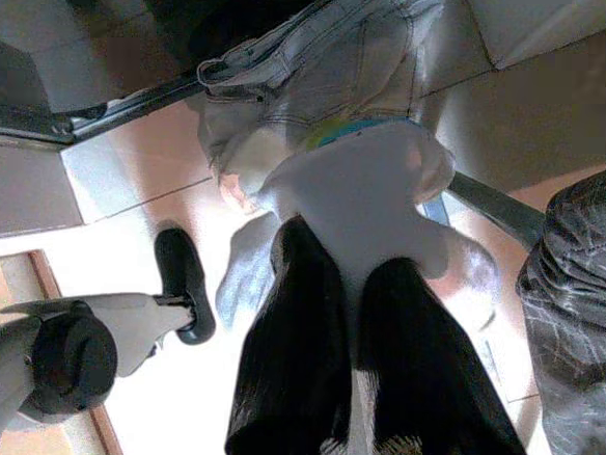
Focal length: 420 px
Q: How far does the spot at column 519, row 178 lie from the point of view of this shot?
A: 0.598 metres
Q: What is the Euclidean distance between the spot at column 144, row 128 and the spot at column 519, row 178?
A: 0.573 metres
Q: Can you tell me whether the spot at column 370, row 213 or the spot at column 125, row 296 is closer to the camera?
A: The spot at column 370, row 213
Q: Identify whichever of the spot at column 584, row 86 and the spot at column 99, row 386 lies farther from the camera.
A: The spot at column 584, row 86
Q: Camera-to-spot at column 579, row 309 range?
A: 0.226 metres
